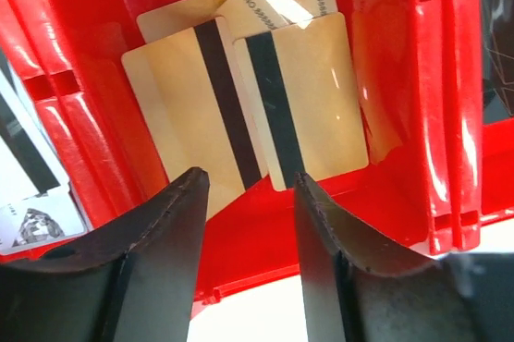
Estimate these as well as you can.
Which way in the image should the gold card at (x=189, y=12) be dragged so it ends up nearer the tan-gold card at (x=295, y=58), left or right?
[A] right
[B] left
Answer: A
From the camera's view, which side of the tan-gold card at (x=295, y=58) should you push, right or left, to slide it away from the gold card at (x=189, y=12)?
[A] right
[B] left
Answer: B
